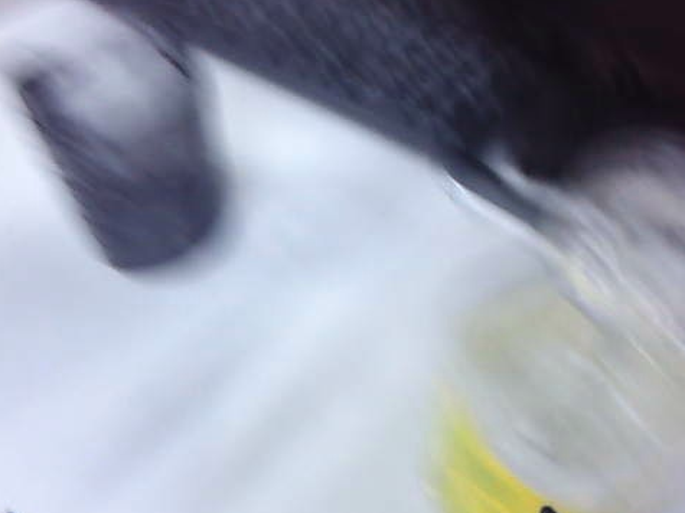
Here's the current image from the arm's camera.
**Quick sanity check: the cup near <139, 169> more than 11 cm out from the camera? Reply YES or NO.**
YES

